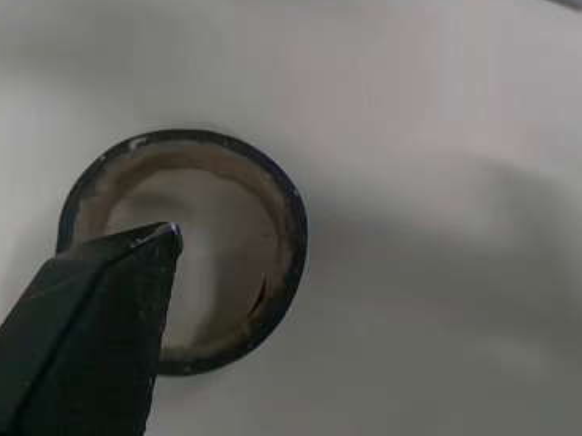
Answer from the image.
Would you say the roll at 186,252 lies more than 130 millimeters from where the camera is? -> no
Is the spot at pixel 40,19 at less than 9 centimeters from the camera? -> no
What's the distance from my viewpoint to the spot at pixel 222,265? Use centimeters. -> Estimated at 10.7 centimeters.
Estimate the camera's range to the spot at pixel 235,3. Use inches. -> The spot at pixel 235,3 sits about 4.6 inches away.
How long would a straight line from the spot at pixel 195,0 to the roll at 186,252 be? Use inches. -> About 1.9 inches.
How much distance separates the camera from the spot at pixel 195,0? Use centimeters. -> That's 11.7 centimeters.
